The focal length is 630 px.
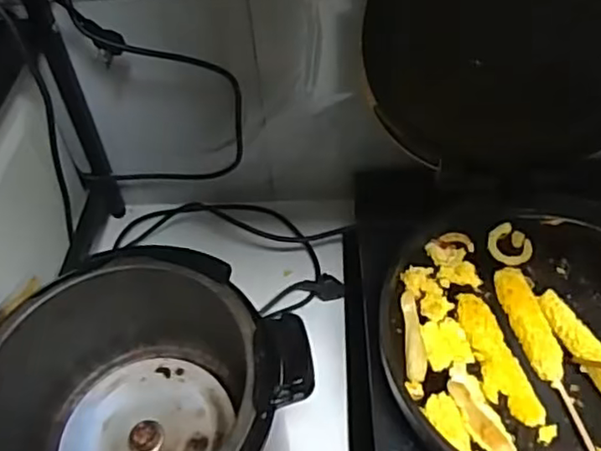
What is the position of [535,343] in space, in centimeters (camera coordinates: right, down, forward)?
(21.6, 10.7, 60.2)

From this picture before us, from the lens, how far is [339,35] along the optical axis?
736 millimetres

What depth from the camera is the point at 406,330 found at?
629 mm

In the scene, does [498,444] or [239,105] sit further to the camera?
[239,105]

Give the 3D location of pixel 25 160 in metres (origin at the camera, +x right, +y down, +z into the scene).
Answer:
(-0.308, -0.074, 0.689)

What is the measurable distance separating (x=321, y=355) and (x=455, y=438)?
236 millimetres

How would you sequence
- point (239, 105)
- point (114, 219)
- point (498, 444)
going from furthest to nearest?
point (114, 219)
point (239, 105)
point (498, 444)

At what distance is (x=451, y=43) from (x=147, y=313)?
40.9 centimetres

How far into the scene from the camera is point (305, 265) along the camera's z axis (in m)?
0.866

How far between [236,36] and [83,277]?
12.54 inches

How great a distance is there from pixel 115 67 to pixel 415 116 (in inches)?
14.20

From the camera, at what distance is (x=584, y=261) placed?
672 millimetres

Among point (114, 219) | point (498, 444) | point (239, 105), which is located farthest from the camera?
point (114, 219)

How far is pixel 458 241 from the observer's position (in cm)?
69.0

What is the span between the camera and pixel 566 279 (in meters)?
0.661

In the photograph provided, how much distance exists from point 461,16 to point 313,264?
0.378 meters

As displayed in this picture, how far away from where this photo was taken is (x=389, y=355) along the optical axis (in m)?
0.591

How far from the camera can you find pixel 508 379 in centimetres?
58.8

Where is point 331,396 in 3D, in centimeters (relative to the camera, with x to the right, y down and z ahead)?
(3.4, 19.3, 73.6)

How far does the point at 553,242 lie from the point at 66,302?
0.522m

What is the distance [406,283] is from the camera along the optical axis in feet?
2.164
